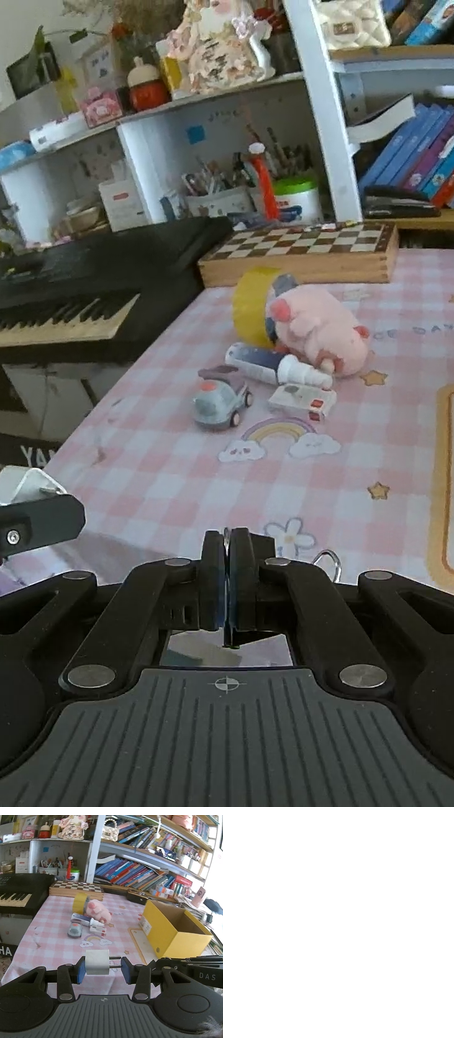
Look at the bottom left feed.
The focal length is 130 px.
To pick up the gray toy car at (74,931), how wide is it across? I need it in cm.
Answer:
It's about 4.1 centimetres across.
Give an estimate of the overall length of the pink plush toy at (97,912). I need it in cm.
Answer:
I'd put the pink plush toy at (97,912) at 9.8 centimetres.
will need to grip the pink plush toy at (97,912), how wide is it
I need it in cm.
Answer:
Around 6.3 centimetres, I'd say.
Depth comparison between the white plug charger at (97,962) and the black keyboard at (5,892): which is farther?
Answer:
The black keyboard is the farther one.
